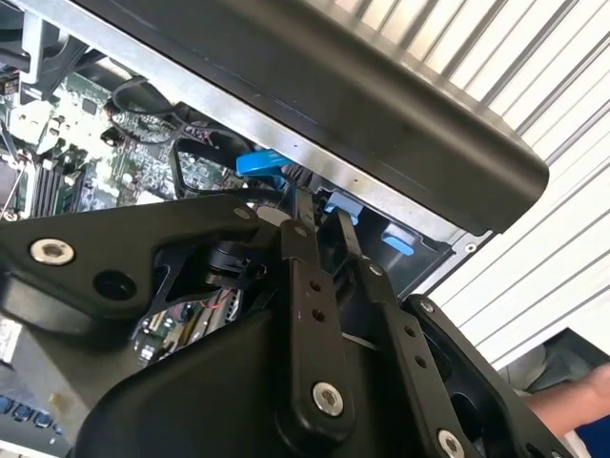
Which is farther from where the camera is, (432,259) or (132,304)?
(432,259)

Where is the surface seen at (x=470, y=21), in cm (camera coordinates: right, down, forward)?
(11.4, -14.0, 25.5)

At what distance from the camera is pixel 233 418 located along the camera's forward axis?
6.4 cm

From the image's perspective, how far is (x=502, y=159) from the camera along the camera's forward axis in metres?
0.147

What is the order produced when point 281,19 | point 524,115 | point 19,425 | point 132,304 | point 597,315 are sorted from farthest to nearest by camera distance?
point 597,315 → point 19,425 → point 524,115 → point 281,19 → point 132,304

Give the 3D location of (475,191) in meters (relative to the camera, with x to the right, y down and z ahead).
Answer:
(0.069, -0.014, 0.151)

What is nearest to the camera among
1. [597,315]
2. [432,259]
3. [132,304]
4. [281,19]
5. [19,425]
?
[132,304]

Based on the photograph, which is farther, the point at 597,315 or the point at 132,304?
the point at 597,315

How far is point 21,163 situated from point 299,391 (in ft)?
1.263

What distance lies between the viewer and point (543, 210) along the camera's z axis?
1.087 feet

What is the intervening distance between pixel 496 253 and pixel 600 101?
15.2 cm

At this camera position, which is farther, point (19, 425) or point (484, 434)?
point (19, 425)

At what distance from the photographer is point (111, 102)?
0.292 m

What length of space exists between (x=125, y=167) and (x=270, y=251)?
10.62 inches

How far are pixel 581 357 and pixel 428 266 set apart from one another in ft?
2.406

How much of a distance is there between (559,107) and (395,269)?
19.4cm

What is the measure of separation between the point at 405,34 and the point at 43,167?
0.320m

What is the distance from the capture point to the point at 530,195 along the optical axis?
150 mm

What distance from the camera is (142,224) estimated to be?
8.8 cm

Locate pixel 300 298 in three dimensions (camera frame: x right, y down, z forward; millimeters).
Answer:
(-1, 17, 89)

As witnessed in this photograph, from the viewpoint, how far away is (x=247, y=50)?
5.09 inches

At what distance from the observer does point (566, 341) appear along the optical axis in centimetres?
73.5

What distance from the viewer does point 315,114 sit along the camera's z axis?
139 mm
